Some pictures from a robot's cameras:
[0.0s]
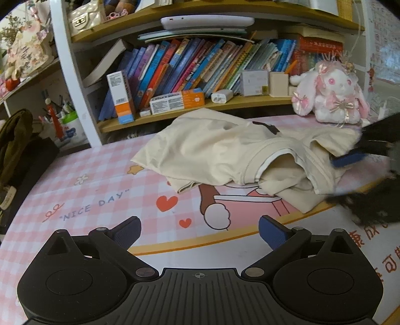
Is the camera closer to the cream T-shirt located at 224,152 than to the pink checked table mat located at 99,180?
yes
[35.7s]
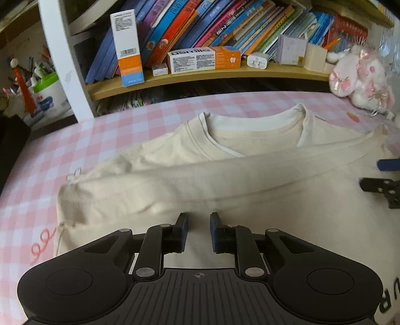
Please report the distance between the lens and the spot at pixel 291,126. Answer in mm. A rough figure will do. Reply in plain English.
263 millimetres or so.
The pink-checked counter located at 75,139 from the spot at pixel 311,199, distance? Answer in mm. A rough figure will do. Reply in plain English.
~369 millimetres
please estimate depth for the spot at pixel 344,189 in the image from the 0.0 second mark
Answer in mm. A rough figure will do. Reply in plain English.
236 millimetres.
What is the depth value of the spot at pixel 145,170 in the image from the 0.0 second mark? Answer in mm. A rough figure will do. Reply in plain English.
About 347 millimetres.
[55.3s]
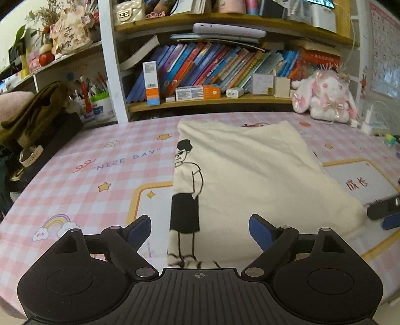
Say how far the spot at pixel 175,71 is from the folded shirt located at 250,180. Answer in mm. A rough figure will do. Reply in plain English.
Roughly 496 millimetres in a straight line.
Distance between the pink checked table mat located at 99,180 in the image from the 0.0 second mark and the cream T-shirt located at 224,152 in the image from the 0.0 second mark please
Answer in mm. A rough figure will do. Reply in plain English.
Close to 258 millimetres.
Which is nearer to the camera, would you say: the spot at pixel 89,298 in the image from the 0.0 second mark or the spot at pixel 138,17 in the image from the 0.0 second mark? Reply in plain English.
Looks like the spot at pixel 89,298 in the image from the 0.0 second mark.
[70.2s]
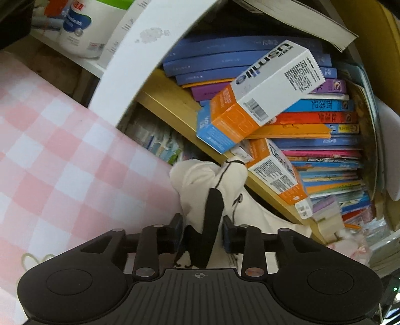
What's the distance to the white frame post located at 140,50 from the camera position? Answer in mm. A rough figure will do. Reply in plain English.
It's 122 millimetres away.
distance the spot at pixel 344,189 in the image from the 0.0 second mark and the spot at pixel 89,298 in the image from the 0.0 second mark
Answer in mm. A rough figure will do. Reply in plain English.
Around 330 millimetres.
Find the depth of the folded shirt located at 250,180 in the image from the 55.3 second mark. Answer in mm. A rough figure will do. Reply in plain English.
Roughly 263 millimetres from the viewpoint.
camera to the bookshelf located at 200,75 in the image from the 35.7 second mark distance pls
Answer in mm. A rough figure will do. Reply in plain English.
Maybe 328 millimetres.
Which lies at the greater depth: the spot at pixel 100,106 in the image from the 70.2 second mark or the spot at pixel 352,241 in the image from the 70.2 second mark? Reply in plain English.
The spot at pixel 352,241 in the image from the 70.2 second mark is the more distant one.
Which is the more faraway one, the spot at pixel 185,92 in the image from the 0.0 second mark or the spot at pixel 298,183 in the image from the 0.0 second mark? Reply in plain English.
The spot at pixel 185,92 in the image from the 0.0 second mark.
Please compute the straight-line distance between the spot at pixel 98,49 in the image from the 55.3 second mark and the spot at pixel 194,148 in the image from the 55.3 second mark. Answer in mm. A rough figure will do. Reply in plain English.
Close to 684 millimetres.
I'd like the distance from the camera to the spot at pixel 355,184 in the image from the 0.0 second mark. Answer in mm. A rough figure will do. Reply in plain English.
Estimated at 238 millimetres.
